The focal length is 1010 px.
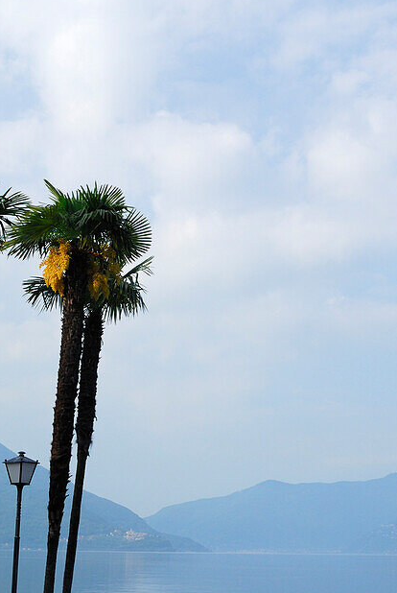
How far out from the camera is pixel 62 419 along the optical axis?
19.4 meters

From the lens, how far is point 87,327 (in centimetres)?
2099

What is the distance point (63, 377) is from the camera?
1953 cm

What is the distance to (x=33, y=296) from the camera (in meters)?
22.2

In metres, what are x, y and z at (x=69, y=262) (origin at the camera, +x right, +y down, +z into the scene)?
(-2.52, -0.67, 19.81)

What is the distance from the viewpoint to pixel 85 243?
65.0 ft

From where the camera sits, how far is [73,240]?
65.1ft

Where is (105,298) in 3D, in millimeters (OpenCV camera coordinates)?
(-1859, 44, 20407)

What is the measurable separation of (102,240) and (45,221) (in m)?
1.19

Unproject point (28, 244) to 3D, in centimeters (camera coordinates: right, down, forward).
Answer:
(-338, -104, 2016)

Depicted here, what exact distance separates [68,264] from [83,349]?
2.26 meters

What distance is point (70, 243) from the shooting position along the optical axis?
19.9 m

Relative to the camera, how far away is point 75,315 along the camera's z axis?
1982 cm

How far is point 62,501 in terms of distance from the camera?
1947 cm
